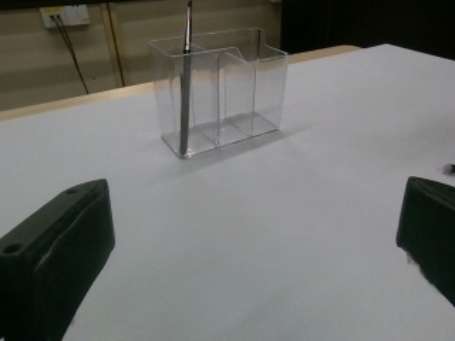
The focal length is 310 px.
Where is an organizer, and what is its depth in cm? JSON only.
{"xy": [236, 67], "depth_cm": 28.2}
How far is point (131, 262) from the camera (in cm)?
20.8
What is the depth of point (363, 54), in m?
0.61
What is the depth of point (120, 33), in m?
1.40
